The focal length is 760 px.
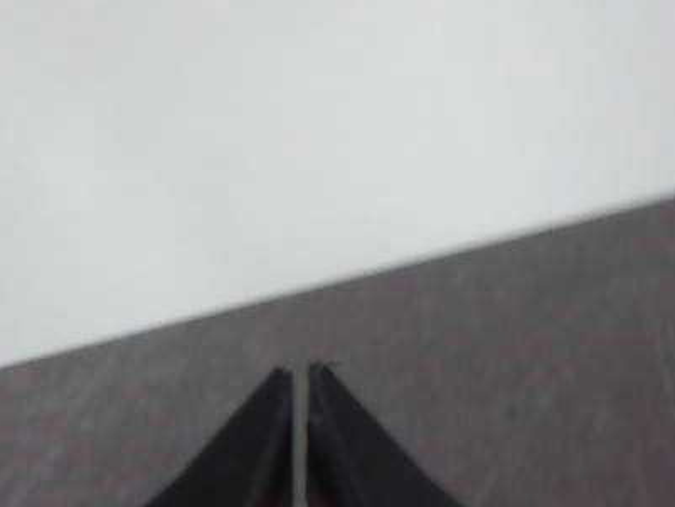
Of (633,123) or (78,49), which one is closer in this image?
(78,49)

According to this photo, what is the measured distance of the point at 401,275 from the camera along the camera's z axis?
74.5 cm

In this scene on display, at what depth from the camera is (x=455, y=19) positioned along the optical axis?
0.692 m

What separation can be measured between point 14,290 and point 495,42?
0.533m

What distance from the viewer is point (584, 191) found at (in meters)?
0.753

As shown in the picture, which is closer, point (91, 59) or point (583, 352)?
point (583, 352)

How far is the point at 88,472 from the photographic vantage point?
1.781ft

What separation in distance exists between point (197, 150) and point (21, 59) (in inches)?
7.16

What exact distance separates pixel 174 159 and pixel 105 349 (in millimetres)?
204

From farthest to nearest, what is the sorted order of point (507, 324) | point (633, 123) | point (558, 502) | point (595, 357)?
point (633, 123) → point (507, 324) → point (595, 357) → point (558, 502)

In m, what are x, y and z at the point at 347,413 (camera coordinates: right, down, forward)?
(0.001, 0.022, 0.107)

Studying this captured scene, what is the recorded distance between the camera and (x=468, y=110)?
722 millimetres

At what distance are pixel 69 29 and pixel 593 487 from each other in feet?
1.856

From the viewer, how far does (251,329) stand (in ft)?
2.337

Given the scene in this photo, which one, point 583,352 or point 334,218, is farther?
point 334,218

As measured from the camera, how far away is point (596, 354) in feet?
1.724

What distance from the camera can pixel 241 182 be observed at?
737 millimetres

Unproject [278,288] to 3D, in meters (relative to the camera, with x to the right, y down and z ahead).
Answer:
(-0.060, 0.036, 0.774)

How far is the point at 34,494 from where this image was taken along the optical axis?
53.3 centimetres

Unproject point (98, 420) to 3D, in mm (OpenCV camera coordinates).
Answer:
(-193, 134, 614)

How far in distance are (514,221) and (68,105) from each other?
1.462 feet

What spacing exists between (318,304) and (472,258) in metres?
0.153

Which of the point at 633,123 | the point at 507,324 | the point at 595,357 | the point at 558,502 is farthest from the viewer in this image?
the point at 633,123
